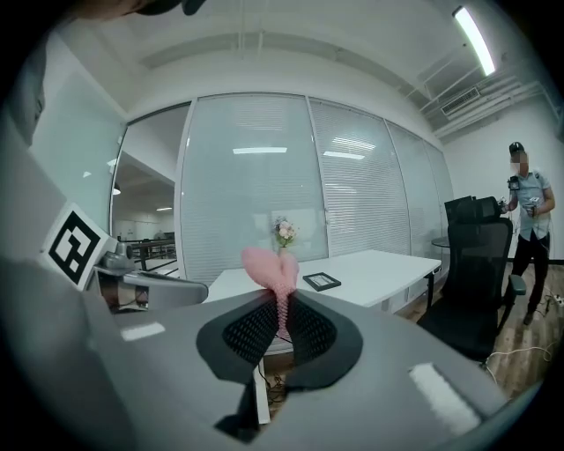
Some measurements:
Depth of the spot at pixel <164, 205> from the viewer? 1.697m
How far is the spot at pixel <320, 149> from where the picture was taken? 1.019m
How far from the camera would you say the spot at pixel <260, 121> is? 0.953m
